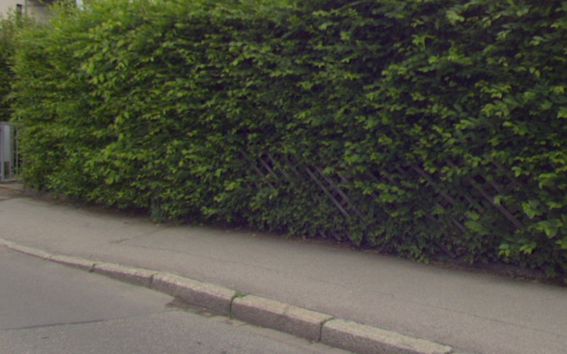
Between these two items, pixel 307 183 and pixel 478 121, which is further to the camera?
pixel 307 183

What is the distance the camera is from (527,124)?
5.38 m

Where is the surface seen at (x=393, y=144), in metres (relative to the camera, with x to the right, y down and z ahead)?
(0.98, -0.28, 6.03)

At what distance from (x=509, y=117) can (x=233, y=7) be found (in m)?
3.80

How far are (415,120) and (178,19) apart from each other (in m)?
3.56

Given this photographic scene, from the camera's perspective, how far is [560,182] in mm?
5052

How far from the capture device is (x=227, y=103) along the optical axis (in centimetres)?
790

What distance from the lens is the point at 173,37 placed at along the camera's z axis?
838 centimetres

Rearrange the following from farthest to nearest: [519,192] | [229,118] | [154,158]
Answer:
[154,158] > [229,118] > [519,192]

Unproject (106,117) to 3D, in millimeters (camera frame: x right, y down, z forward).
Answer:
(-2459, -820, 9784)

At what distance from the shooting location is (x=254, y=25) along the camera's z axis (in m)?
7.67

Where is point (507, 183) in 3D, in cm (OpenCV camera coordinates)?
(184, 6, 558)

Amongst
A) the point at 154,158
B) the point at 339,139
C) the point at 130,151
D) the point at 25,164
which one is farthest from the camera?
the point at 25,164

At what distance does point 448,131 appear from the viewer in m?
5.75

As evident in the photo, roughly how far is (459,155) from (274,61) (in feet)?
7.89

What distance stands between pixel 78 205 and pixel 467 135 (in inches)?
273

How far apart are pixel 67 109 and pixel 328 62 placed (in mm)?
5157

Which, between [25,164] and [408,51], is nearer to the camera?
[408,51]

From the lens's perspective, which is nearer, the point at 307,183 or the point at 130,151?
the point at 307,183

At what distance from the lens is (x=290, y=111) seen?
7.02 m

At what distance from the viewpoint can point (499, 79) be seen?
556cm

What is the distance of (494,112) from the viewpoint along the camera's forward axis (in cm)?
543

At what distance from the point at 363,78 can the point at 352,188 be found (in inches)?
41.7
